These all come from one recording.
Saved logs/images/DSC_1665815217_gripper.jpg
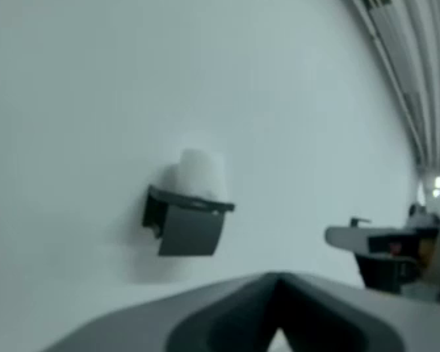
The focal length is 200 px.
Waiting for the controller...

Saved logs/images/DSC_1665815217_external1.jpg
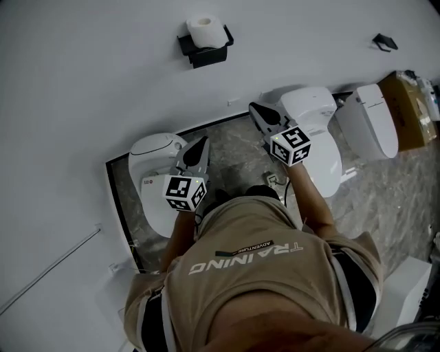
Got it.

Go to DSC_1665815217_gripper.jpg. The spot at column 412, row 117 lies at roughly seventy inches from the camera.
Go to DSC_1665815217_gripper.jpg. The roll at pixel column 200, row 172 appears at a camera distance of sixteen inches.
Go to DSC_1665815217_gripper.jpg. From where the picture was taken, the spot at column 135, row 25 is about fifteen inches away.
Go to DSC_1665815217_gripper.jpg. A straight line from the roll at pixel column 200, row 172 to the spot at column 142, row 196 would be six inches long.
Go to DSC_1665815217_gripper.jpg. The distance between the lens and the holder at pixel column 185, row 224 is sixteen inches.
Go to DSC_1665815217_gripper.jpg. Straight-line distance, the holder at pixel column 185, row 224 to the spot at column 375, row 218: sixty-four inches.
